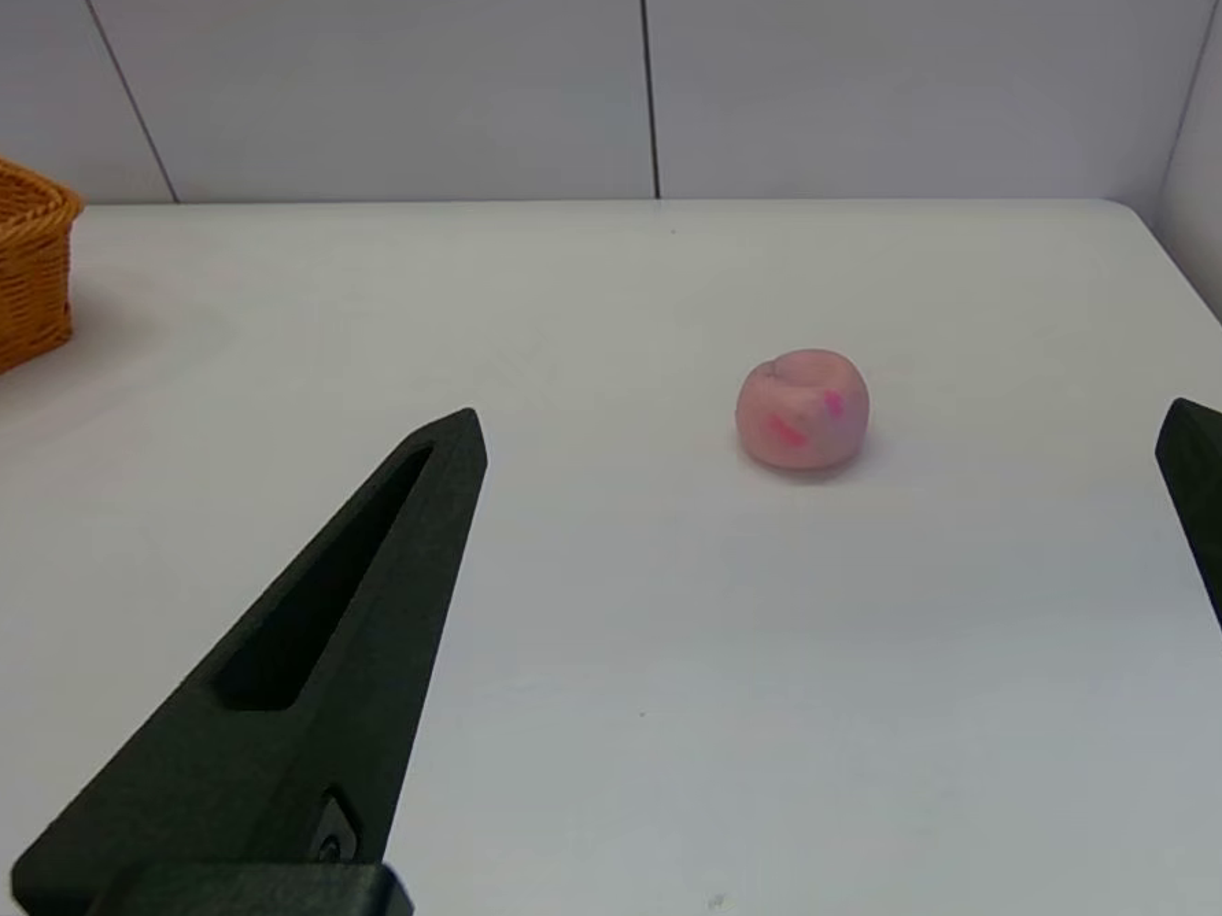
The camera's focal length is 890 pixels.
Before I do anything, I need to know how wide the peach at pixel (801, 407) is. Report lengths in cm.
6.1 cm, roughly.
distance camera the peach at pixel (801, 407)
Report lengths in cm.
The peach at pixel (801, 407) sits about 39.2 cm away.
